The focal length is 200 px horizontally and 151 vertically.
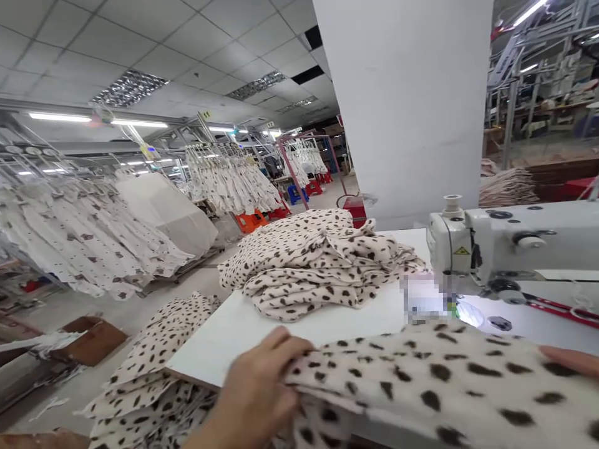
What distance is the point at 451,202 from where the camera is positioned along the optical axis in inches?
8.71

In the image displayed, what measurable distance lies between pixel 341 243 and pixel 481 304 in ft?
0.819

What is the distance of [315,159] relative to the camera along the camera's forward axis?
15.361ft

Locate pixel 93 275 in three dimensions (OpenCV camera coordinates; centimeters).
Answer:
(-131.0, 43.3, 125.0)

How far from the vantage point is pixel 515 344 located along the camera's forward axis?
15.1 centimetres

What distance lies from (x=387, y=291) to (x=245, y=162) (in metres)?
2.495

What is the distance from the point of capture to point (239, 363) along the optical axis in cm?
20.0

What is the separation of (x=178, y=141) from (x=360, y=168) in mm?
3442

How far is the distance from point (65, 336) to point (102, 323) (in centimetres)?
32.5

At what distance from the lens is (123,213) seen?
53.97 inches

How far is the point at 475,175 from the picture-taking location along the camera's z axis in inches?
37.75

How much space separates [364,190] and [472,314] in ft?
2.987

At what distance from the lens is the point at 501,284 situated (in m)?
0.213

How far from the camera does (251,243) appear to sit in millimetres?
572

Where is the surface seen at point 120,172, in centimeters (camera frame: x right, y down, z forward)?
(-246.9, -94.7, 272.5)

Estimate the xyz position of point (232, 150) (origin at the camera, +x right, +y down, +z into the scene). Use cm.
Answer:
(-79.1, -116.3, 234.1)

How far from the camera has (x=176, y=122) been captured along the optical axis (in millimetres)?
2419
